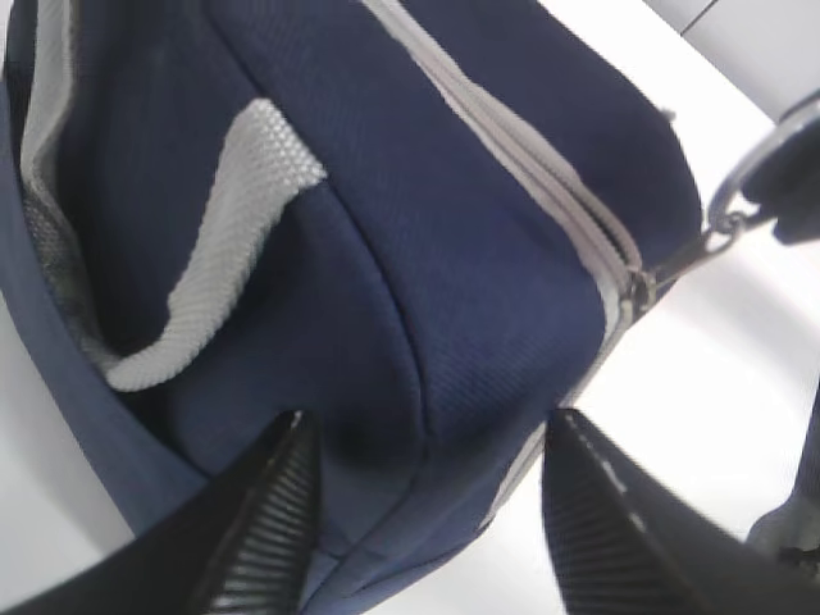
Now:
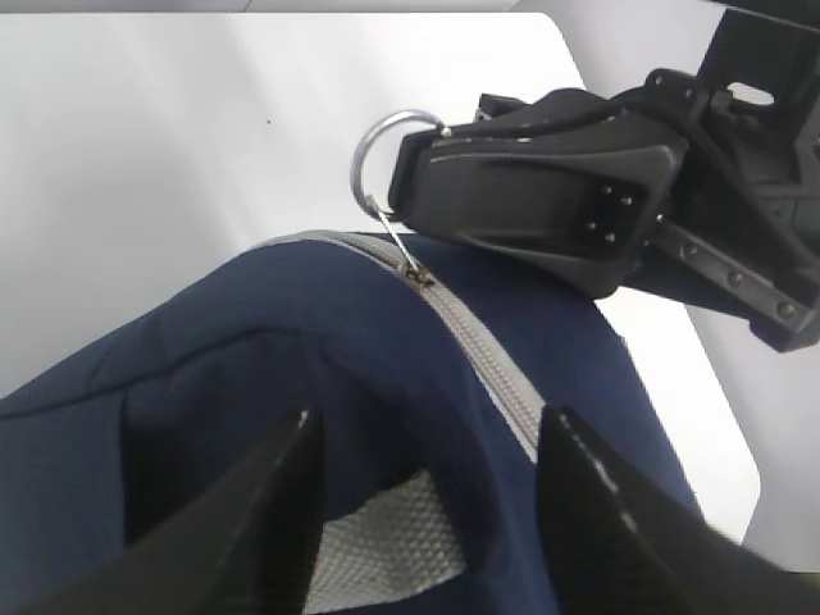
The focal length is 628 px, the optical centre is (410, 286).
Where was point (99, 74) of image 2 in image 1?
out of view
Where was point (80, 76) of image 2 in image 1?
out of view
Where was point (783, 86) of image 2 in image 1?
out of view
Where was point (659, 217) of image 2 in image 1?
out of view
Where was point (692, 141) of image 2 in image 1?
out of view
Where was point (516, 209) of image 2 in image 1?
out of view
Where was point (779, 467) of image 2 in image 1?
out of view
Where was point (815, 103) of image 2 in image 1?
out of view
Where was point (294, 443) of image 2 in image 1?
on the gripper
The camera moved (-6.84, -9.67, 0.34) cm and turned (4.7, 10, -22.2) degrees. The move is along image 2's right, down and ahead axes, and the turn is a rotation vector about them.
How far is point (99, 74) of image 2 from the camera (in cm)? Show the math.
Match in image 1: out of view, so can't triangulate
Estimated depth ~ 32.6 cm
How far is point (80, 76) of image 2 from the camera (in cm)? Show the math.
Match in image 1: out of view, so can't triangulate
Estimated depth ~ 31.9 cm
